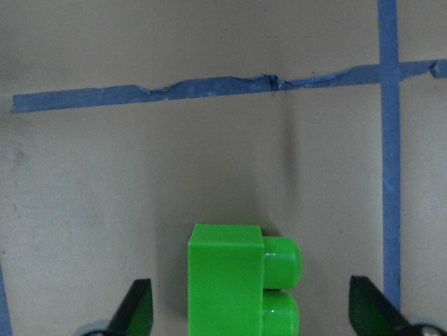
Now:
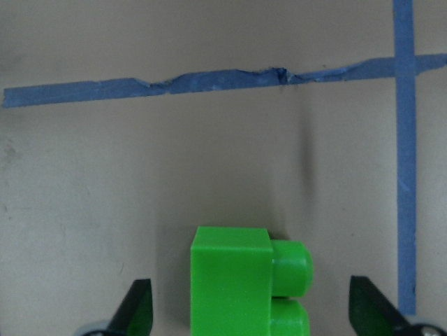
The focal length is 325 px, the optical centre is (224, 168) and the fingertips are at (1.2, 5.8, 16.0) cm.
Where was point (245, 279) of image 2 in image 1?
[239, 273]
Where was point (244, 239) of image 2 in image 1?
[237, 235]
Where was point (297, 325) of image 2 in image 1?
[287, 316]
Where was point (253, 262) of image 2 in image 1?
[245, 257]
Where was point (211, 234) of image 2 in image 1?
[207, 231]
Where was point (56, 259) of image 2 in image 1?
[62, 255]
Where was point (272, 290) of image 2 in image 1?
[263, 283]
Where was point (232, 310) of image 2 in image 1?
[227, 303]
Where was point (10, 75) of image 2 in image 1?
[19, 82]
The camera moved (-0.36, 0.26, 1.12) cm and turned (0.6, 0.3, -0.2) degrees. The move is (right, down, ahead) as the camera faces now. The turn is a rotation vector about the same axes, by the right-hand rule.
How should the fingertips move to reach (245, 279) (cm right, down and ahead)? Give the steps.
Same point in image 1: (239, 273)
Lens distortion: small
Corrected for the turn = (239, 273) rotated by (-0.6, -0.3, 0.2) degrees = (237, 277)
Shift in x = 237 − 245 = -8 px, too small to triangulate
Estimated depth ≈ 14.8 cm
Right of the camera = (x − centre x) × depth ÷ focal length = (245 − 224) × 14.8 ÷ 325 = 1.0 cm
Down from the camera = (y − centre y) × depth ÷ focal length = (279 − 168) × 14.8 ÷ 325 = 5.1 cm
Offset = (right, down, depth) − fingertips = (1.0, 5.1, 14.8) − (1.2, 5.8, 16.0) = (-0.2, -0.7, -1.2) cm
If I closed now, would that point be between the fingertips? yes
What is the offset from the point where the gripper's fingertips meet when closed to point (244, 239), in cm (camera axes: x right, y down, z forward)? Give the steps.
Same point in image 1: (237, 235)
Lens distortion: small
Corrected for the turn = (237, 235) rotated by (-0.6, -0.3, 0.2) degrees = (235, 239)
Shift in x = 235 − 244 = -9 px, too small to triangulate
Estimated depth ≈ 16.0 cm
Right of the camera = (x − centre x) × depth ÷ focal length = (244 − 224) × 16.0 ÷ 325 = 1.0 cm
Down from the camera = (y − centre y) × depth ÷ focal length = (239 − 168) × 16.0 ÷ 325 = 3.5 cm
Offset = (right, down, depth) − fingertips = (1.0, 3.5, 16.0) − (1.2, 5.8, 16.0) = (-0.2, -2.3, 0.0) cm
If I closed now, would that point be between the fingertips? no
